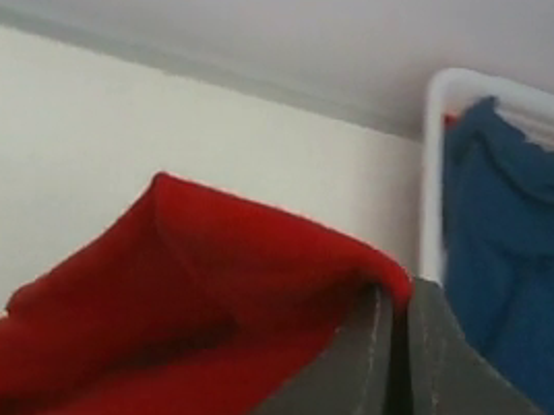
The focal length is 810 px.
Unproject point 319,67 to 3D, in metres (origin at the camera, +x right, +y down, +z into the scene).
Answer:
(0.041, -0.129, 0.747)

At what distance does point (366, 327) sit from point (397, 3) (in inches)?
23.50

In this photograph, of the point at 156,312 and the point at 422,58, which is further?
the point at 422,58

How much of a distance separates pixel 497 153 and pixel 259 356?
0.530 meters

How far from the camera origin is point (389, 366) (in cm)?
10.3

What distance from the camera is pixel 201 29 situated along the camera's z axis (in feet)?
2.399

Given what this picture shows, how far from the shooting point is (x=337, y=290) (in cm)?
14.9

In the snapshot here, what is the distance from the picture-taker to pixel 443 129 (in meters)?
0.666

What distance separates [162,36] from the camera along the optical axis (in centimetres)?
74.1

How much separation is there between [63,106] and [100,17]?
9.7 cm

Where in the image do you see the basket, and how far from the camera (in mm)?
(441,108), 655 mm

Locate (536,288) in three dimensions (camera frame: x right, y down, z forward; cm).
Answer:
(19.4, 6.0, 58.3)

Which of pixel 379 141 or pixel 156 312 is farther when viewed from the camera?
pixel 379 141

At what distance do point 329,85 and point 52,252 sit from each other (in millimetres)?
296

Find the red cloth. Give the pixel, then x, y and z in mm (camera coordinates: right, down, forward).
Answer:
[174, 294], at (-19, 17, 162)

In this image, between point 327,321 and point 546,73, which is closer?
point 327,321

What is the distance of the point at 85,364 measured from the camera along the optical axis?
0.539ft

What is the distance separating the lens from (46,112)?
681 millimetres

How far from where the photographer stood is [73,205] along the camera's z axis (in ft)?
2.110
